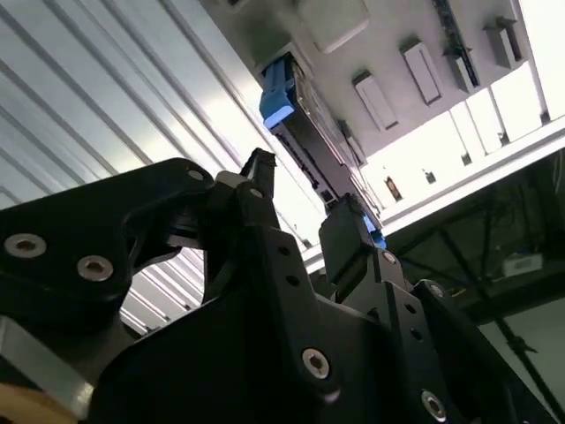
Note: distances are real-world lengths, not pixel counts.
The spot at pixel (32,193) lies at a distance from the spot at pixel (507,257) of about 168.4 cm.
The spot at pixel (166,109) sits 34.0 cm from the camera.
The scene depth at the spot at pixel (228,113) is 34.2 cm.
